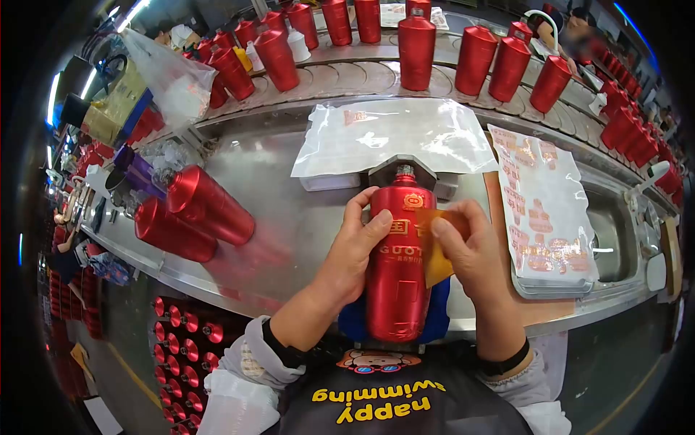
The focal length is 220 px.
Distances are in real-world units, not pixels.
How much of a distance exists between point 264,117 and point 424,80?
409mm

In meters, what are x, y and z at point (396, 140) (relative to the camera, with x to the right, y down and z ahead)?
(0.068, -0.157, 0.371)

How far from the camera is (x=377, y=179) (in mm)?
321

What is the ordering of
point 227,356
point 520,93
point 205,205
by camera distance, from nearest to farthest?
point 227,356
point 205,205
point 520,93

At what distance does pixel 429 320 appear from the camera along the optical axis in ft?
0.92

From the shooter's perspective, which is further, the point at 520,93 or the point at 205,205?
the point at 520,93

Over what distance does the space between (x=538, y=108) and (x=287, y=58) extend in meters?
0.71

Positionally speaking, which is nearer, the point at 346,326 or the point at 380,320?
the point at 380,320

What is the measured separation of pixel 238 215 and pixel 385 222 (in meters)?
0.27

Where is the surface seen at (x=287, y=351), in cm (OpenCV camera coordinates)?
(-8.9, 15.4, 24.0)

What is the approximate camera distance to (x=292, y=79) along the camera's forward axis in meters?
0.49

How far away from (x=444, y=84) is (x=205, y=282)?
0.76 m

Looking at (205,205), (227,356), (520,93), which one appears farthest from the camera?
(520,93)

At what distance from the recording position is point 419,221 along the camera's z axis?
236mm

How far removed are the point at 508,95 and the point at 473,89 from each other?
0.344 feet

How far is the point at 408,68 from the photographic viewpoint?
40.4 centimetres

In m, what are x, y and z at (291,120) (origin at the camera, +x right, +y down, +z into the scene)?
(-0.174, -0.280, 0.514)

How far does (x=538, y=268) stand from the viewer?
31.4 centimetres

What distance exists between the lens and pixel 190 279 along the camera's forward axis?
398 mm

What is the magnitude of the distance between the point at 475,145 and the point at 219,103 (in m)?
0.75

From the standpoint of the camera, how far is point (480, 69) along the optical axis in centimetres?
36.7

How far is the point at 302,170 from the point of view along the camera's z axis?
35.4cm
